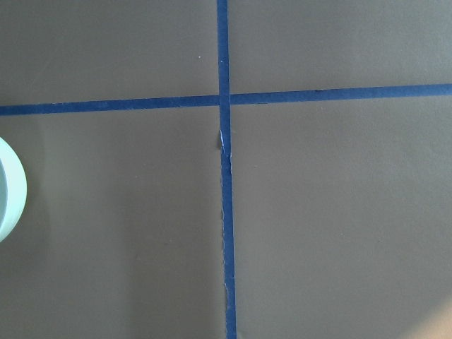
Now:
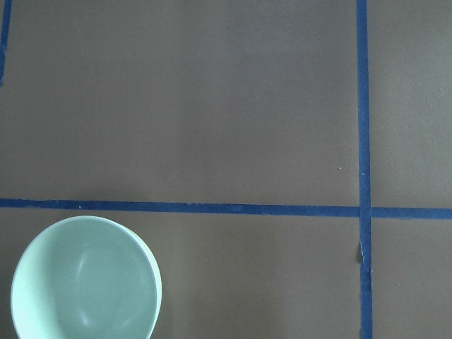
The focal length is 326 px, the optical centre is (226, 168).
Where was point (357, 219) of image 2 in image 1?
[217, 107]
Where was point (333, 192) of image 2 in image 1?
[194, 82]
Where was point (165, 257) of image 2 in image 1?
[37, 158]
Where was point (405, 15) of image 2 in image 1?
out of view
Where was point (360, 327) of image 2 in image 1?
[222, 208]
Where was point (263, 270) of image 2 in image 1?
[131, 163]
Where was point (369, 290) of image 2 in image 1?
[229, 174]
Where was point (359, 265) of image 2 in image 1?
[219, 151]
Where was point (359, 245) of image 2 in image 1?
[219, 132]
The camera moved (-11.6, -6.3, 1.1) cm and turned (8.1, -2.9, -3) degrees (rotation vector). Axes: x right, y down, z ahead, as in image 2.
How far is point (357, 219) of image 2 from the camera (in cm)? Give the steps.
Match in image 1: (217, 107)
Lens distortion: small
With the camera's turn undone = (217, 107) rotated by (-8.1, 2.9, 3) degrees = (235, 154)
Parallax in x = 235 - 357 = -122 px
Pixels from centre = 235 - 226 = 9 px
Depth = (focal length · move right - pixels from centre · move ahead) / parallax = (326 · (-11.6) - 9 · 1.1) / (-122) = (-3781.6 - 9.9) / (-122) = -3791.5 / (-122) = 31.1 cm
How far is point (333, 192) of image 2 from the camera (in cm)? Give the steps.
Match in image 1: (194, 82)
Lens distortion: small
With the camera's turn undone = (194, 82) rotated by (-8.1, 2.9, 3) degrees = (214, 129)
Parallax in x = 214 - 333 = -119 px
Pixels from centre = 214 - 226 = -12 px
Depth = (focal length · move right - pixels from centre · move ahead) / parallax = (326 · (-11.6) - (-12) · 1.1) / (-119) = (-3781.6 - (-13.2)) / (-119) = -3768.4 / (-119) = 31.7 cm
